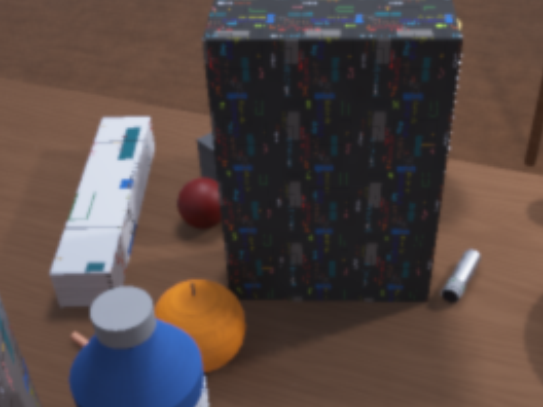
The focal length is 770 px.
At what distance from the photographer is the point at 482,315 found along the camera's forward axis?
0.563 m

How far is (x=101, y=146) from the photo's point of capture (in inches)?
27.43

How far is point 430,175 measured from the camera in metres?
0.504

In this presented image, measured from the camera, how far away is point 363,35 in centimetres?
45.3

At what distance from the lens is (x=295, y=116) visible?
484 millimetres

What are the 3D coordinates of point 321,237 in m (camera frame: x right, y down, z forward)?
(0.035, 0.024, 0.542)

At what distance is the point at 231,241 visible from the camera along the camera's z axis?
0.550m

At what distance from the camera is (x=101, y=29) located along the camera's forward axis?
8.735ft

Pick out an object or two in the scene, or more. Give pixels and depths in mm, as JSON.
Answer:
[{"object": "battery", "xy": [461, 276], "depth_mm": 577}]

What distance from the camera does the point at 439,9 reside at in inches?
18.81

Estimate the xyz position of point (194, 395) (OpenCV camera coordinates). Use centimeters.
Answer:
(-4.0, 9.9, 39.6)
